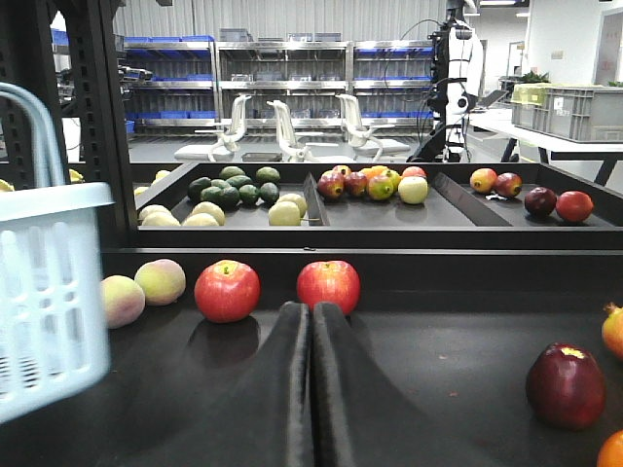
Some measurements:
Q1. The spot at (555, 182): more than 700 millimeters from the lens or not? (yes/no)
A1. yes

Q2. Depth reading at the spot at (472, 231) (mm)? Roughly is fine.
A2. Estimated at 940 millimeters.

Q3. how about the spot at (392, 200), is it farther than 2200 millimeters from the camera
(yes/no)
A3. no

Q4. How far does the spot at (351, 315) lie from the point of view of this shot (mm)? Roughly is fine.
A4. Its depth is about 769 millimeters.

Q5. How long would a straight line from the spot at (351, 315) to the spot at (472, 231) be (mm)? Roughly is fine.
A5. It comes to 330 millimeters.

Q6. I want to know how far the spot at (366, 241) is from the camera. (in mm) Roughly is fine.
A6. About 948 millimeters from the camera.

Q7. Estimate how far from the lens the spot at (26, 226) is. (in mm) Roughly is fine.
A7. The spot at (26, 226) sits about 345 millimeters away.

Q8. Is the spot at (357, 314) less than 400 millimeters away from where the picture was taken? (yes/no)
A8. no

